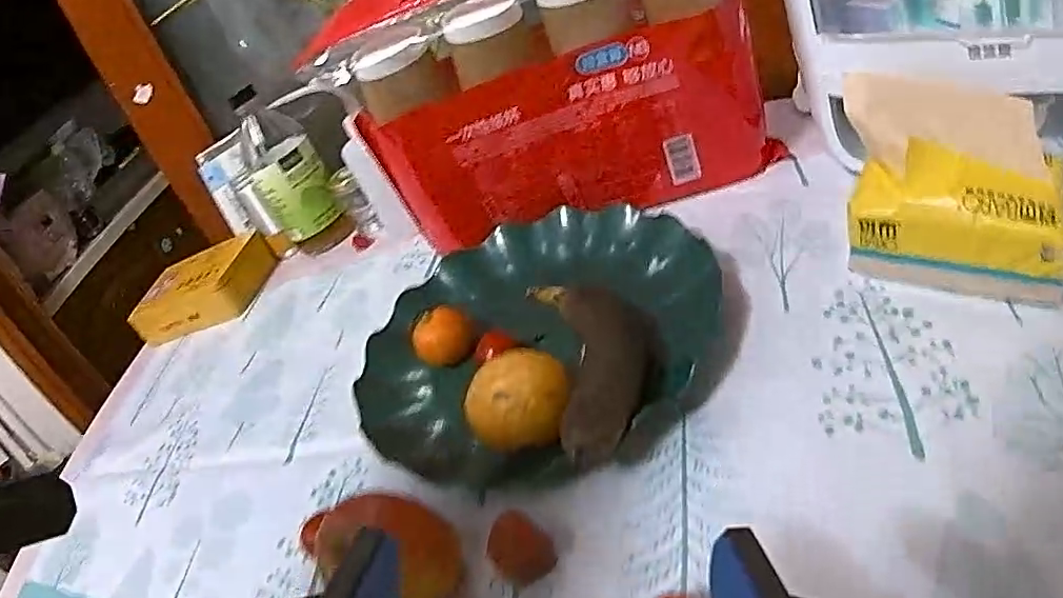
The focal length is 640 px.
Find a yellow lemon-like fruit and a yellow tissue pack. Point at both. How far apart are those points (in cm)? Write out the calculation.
Yellow lemon-like fruit: pixel (519, 394), depth ~ 32.0 cm
Yellow tissue pack: pixel (958, 199), depth ~ 29.3 cm
Difference across the image ~ 26.0 cm
Depth difference = 32.0 - 29.3 = 2.7 cm
Straight-line distance = sqrt(difference across the image**2 + depth difference**2) = sqrt(26.0**2 + 2.7**2) = 26.1 cm
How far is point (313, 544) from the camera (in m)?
0.33
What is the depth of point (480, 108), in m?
0.41
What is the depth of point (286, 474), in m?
0.42
